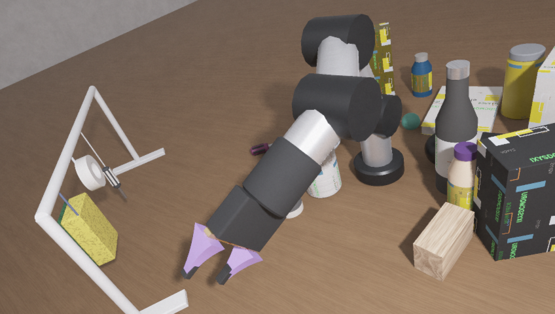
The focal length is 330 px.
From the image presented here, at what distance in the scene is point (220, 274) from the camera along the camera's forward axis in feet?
1.40

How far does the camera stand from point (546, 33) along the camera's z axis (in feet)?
3.17

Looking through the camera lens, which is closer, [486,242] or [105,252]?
[486,242]

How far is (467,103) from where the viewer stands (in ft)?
1.61

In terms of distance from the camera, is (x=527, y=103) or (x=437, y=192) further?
(x=527, y=103)

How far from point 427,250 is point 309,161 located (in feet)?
0.72

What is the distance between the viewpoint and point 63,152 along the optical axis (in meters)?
0.54

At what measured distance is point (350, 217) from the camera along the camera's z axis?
605 millimetres

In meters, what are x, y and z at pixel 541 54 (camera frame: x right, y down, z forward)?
(0.486, -0.189, 0.612)

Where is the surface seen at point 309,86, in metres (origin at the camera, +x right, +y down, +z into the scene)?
(0.037, -0.083, 0.391)

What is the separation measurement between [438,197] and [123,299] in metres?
0.54

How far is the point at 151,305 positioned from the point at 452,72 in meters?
0.59

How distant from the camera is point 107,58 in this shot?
256.3cm

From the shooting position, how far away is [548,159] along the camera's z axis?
372mm

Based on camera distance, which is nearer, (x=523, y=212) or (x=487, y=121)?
(x=523, y=212)

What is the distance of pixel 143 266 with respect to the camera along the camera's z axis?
0.65 metres

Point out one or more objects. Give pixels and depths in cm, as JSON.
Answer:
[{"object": "bottle", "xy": [462, 175], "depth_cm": 47.5}, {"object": "jar", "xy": [521, 80], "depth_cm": 64.2}]
